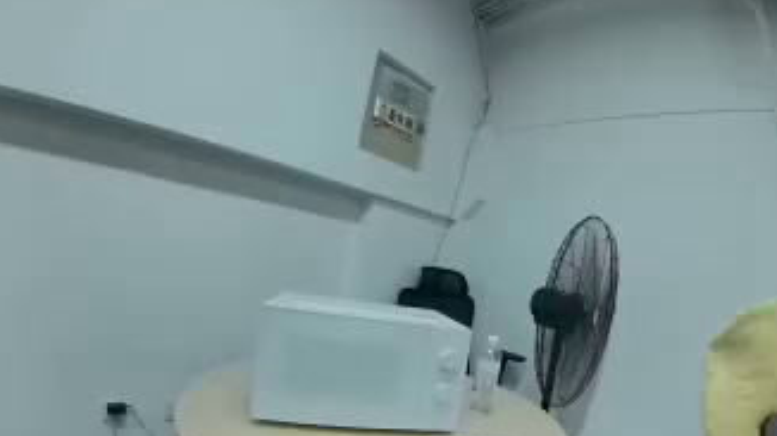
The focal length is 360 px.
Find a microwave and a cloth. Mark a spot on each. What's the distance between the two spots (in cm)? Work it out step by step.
Microwave: at (339, 363), depth ≈ 73.3 cm
Cloth: at (761, 363), depth ≈ 16.3 cm
Difference in the image plane ≈ 41.9 cm
Depth difference = 73.3 − 16.3 = 57.0 cm
Distance = √(difference in the image plane² + depth difference²) = √(41.9² + 57.0²) = 70.7 cm
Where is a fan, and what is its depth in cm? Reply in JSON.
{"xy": [570, 308], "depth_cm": 141.2}
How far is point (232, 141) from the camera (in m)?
1.267
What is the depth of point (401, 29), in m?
1.801
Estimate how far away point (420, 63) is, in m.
1.939
